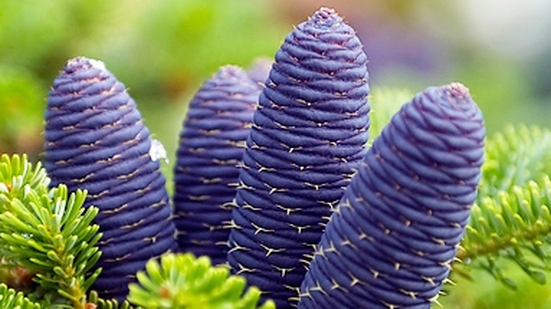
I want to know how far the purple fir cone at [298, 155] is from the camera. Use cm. 26.7
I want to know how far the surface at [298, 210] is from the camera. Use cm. 27.1
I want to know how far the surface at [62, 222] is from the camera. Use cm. 26.2
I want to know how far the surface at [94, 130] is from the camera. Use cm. 27.5
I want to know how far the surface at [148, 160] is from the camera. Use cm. 28.1
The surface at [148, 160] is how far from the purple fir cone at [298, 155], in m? 0.033
